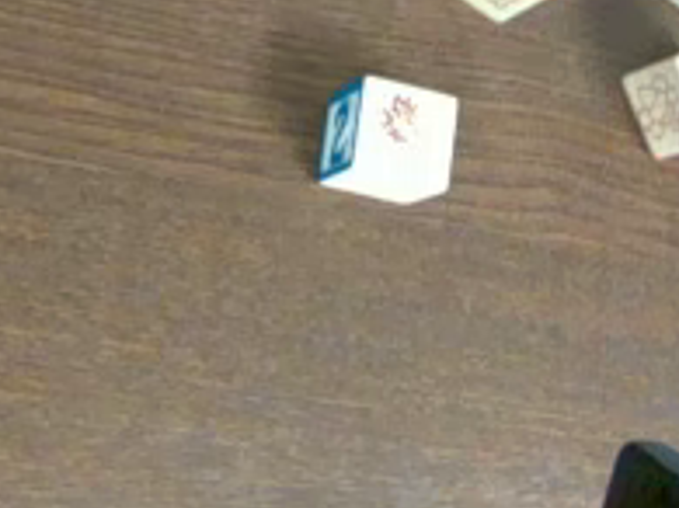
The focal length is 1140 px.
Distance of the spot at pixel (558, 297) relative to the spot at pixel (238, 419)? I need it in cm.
Just about 11.8 cm.
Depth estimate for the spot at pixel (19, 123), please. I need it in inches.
I'd estimate 13.4 in.
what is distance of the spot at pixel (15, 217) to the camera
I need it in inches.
Somewhere near 13.2 in.
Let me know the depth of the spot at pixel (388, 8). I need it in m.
Its depth is about 0.396 m.
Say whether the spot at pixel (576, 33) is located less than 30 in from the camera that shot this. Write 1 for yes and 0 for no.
1
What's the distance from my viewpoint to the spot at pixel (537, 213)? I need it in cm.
Its depth is about 40.8 cm.
